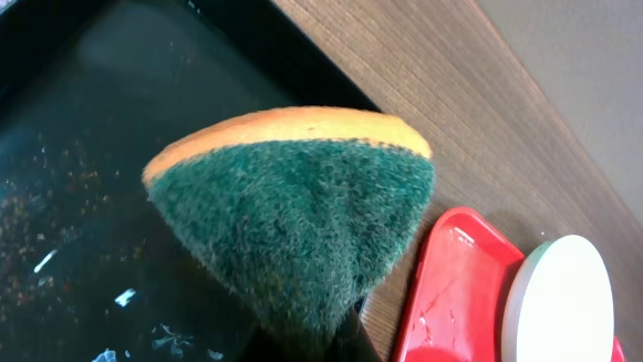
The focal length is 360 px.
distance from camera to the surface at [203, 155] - 64 mm.
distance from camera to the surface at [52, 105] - 150 mm.
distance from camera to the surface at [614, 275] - 522 mm.
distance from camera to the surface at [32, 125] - 145 mm.
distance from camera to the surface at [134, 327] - 158 mm.
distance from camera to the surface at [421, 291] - 269 mm.
